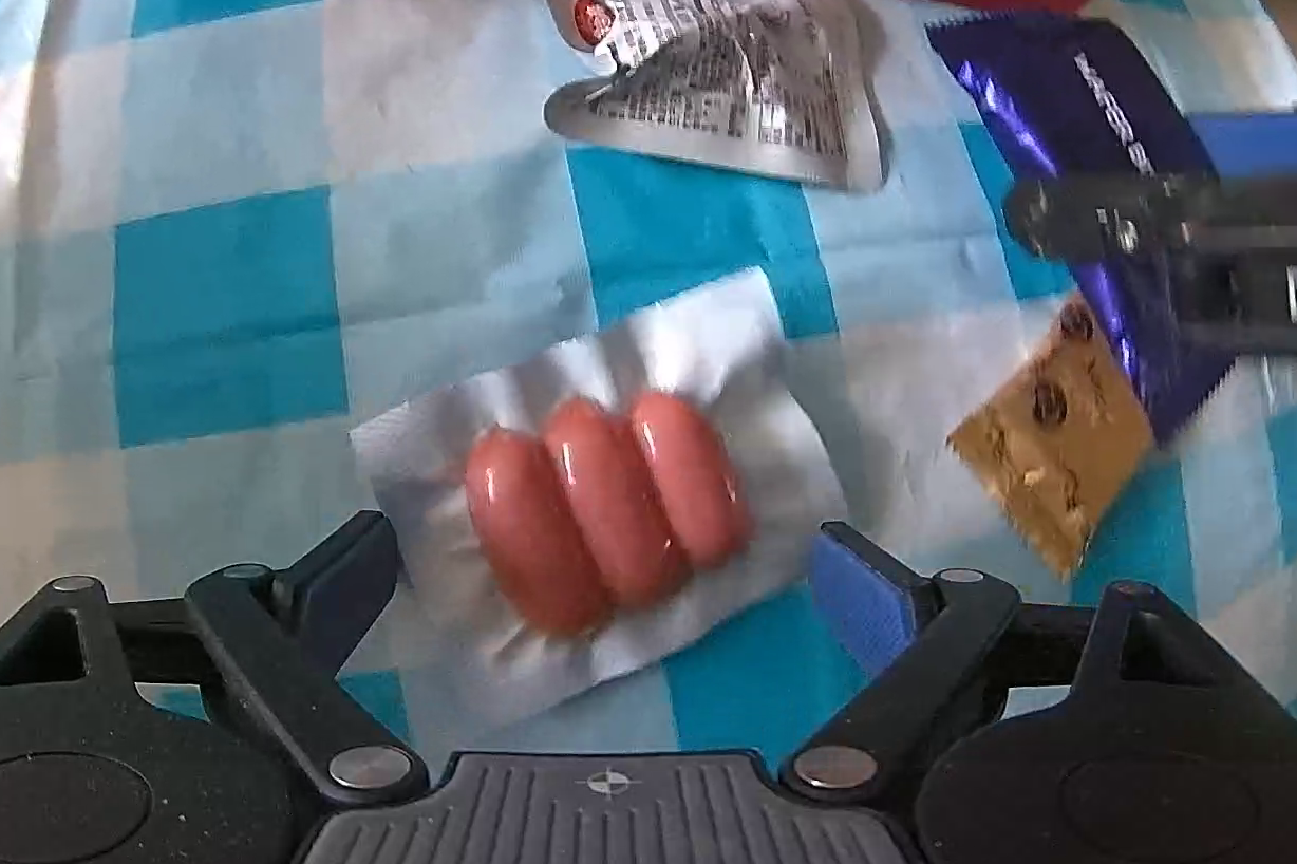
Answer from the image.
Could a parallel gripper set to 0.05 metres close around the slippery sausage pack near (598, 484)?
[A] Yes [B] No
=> B
